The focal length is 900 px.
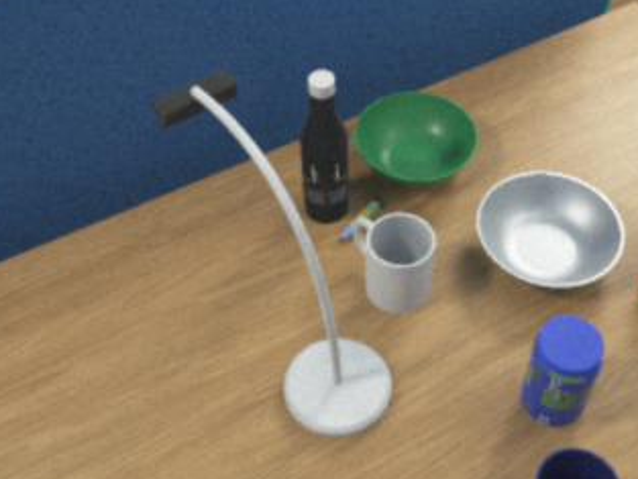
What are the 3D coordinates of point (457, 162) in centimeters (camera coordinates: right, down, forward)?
(19.4, -10.8, 124.3)

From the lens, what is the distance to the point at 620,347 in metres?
1.07

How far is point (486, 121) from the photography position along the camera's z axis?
1.32m

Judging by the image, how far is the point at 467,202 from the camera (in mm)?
1222

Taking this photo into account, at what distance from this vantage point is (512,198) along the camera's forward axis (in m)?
1.19

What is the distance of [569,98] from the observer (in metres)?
1.34

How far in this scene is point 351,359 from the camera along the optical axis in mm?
1057

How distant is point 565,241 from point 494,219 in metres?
0.10

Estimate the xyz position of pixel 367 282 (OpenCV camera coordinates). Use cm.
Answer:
(6.1, 5.3, 111.3)

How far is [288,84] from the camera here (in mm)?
1316

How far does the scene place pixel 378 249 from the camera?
112.7cm

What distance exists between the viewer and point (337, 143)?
1097 mm

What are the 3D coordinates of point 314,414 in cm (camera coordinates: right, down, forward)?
(-0.3, 19.5, 101.6)
